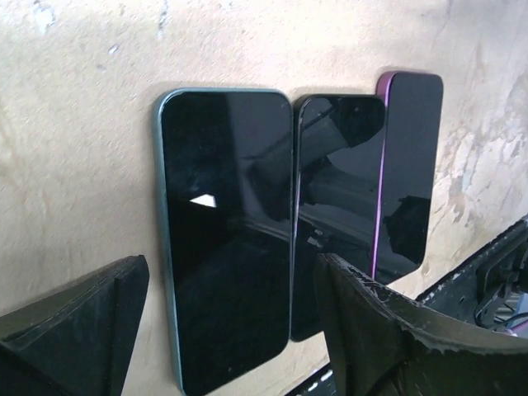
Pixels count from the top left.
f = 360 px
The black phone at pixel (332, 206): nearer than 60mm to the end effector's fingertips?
No.
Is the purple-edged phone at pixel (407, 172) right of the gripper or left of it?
Right.
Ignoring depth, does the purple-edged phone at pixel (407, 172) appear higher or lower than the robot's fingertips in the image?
Higher.
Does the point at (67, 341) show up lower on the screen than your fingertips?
Yes.
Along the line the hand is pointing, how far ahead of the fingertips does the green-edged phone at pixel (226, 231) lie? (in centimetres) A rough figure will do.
2cm.
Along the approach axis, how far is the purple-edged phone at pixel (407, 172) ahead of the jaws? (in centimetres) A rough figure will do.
10cm.
